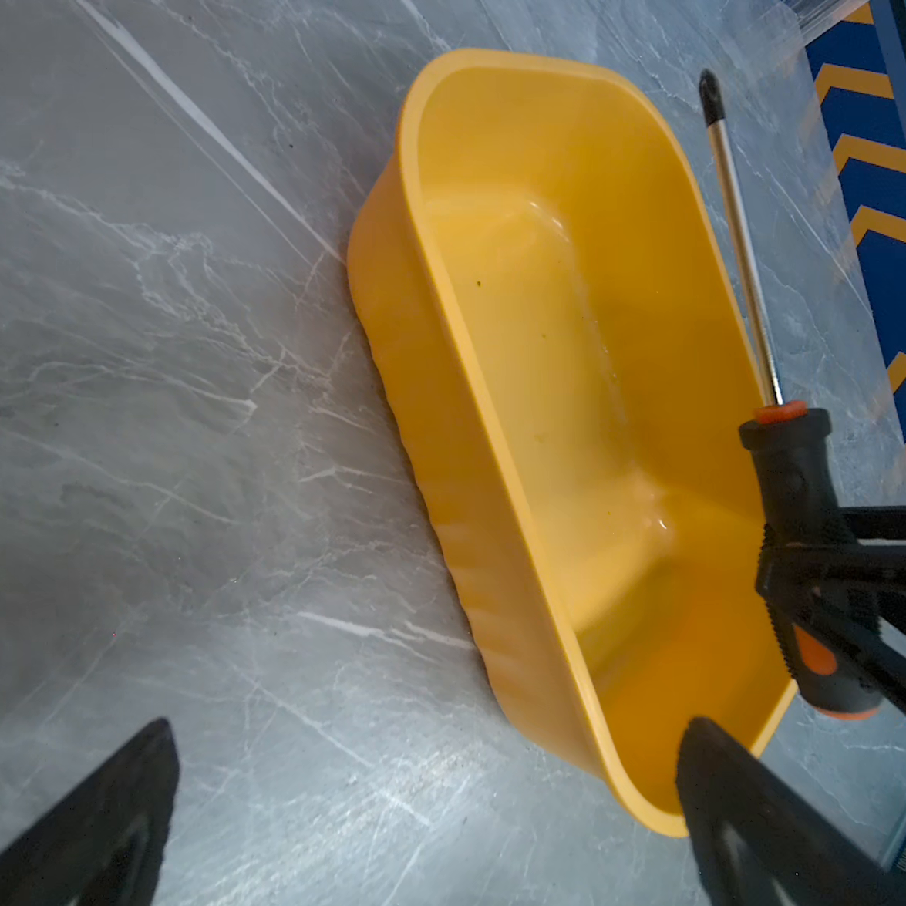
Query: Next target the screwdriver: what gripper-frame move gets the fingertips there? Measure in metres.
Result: right: 0.119 meters, up: 0.016 meters and forward: 0.096 meters
